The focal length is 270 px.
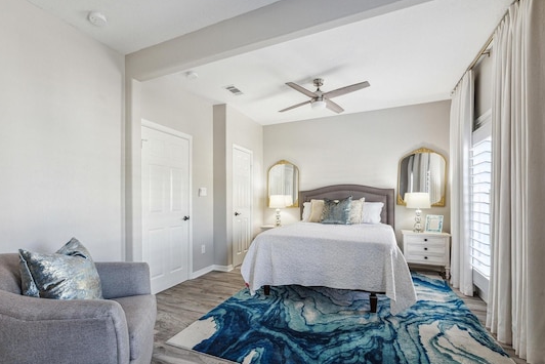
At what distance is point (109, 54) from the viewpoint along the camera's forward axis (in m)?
2.75

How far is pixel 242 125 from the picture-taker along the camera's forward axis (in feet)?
16.2

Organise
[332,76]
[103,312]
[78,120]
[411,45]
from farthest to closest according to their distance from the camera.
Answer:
1. [332,76]
2. [411,45]
3. [78,120]
4. [103,312]

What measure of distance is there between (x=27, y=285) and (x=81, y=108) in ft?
5.60

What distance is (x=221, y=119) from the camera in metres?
4.42

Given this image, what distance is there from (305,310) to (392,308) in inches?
33.1

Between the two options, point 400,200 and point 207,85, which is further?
point 400,200

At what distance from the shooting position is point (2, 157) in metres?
1.87

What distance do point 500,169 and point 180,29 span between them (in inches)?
123

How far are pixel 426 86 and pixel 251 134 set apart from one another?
2.94m

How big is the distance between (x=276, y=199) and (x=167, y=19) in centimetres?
346

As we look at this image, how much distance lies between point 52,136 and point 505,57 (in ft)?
12.8

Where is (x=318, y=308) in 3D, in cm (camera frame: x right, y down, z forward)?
(48, 136, 281)

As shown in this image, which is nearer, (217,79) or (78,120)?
(78,120)

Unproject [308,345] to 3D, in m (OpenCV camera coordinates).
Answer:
(0.29, 1.32, 2.10)

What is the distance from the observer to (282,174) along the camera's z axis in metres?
5.56

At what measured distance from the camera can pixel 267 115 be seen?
200 inches

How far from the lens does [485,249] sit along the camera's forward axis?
9.84ft

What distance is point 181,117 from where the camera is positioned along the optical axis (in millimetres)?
3776

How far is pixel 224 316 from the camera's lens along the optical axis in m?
2.57

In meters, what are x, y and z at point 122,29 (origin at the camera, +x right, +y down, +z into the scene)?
(-1.41, -1.42, 2.47)

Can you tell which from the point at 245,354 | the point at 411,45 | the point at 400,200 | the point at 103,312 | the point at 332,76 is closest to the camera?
the point at 103,312

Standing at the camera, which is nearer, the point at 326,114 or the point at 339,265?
the point at 339,265
